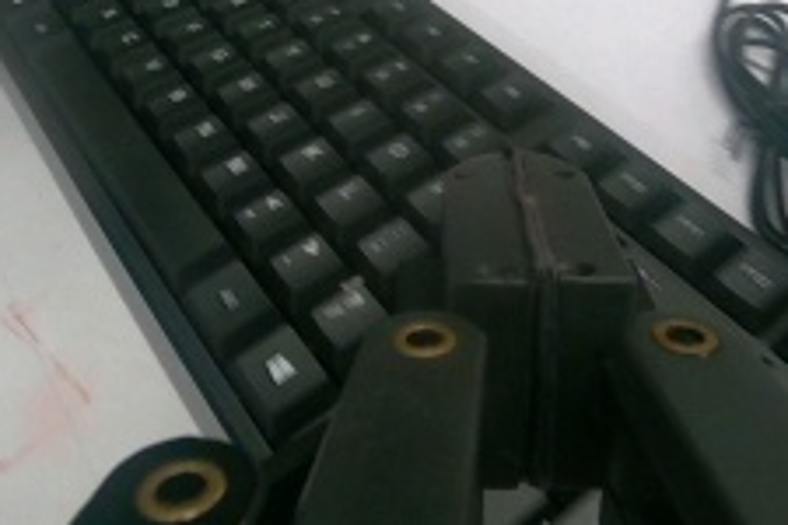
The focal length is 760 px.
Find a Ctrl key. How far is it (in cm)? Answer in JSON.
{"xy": [278, 376], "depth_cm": 16.4}
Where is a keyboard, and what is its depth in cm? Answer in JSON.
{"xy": [264, 96], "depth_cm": 22.7}
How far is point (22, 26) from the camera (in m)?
0.259
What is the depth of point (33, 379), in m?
0.186
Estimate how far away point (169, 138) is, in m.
0.218
